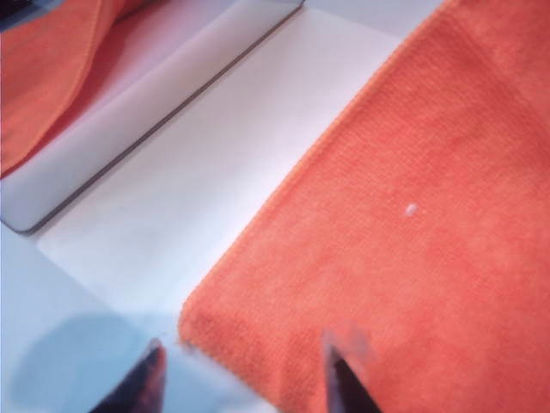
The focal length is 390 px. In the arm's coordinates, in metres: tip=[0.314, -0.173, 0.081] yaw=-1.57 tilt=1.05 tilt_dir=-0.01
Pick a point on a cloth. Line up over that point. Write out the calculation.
Cloth: pixel (406, 231)
Where the gripper would land: (251, 387)
Offset right in the image ~ 0.061 m
Offset up in the image ~ 0.061 m
Image right, in the arm's axes = (cos(yaw), sin(yaw)) = (cos(-1.57), sin(-1.57)) = (0.001, -1.000)
Image up, in the arm's axes = (-sin(yaw), cos(yaw)) = (1.000, 0.001)
Move = offset right * image right + offset up * image up = 0.061 * (0.001, -1.000) + 0.061 * (1.000, 0.001) = (0.061, -0.061) m
Target = tip + move = (0.314, -0.173) + (0.061, -0.061) = (0.375, -0.234) m
Length of the move = sqrt(0.061**2 + (-0.061)**2) = 0.086 m
Lined up to begin with (within 0.02 m)? 0.086 >= 0.02, so no
